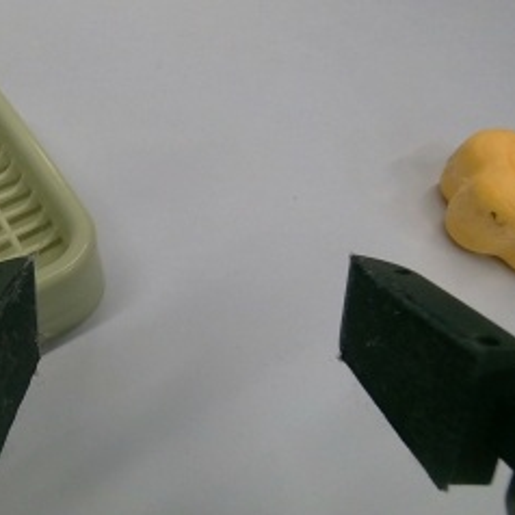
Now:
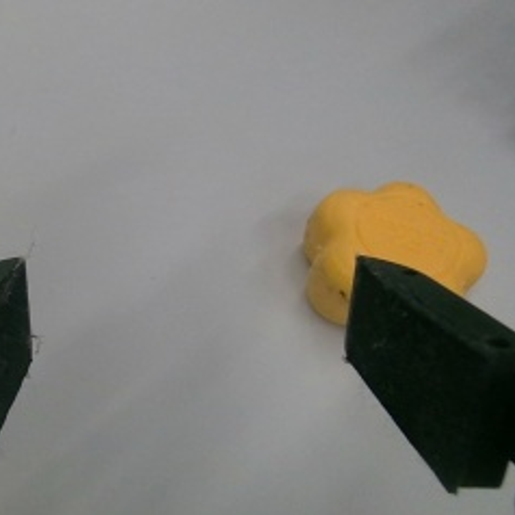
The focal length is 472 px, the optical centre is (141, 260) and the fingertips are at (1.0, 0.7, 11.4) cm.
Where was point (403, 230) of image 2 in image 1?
out of view
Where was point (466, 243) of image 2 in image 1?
out of view
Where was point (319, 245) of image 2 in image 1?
[463, 177]
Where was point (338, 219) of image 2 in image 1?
[489, 152]
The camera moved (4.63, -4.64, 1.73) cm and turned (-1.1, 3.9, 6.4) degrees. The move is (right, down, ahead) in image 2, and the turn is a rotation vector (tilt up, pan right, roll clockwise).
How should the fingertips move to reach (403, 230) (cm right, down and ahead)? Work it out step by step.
In image 1: out of view, so can't triangulate
Depth by eye ≈ 17.2 cm
Right of the camera ≈ 9.7 cm
Down from the camera ≈ -1.1 cm
Offset = (right, down, depth) - fingertips = (9.7, -1.1, 17.2) - (1.0, 0.7, 11.4) = (8.7, -1.8, 5.8) cm
Would the fingertips close on that exact spot? no
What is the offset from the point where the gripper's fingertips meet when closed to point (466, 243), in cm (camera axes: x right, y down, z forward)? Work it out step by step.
In image 1: out of view, so can't triangulate
Depth by eye ≈ 17.2 cm
Right of the camera ≈ 12.0 cm
Down from the camera ≈ -0.6 cm
Offset = (right, down, depth) - fingertips = (12.0, -0.6, 17.2) - (1.0, 0.7, 11.4) = (11.0, -1.3, 5.8) cm
Would the fingertips close on that exact spot? no
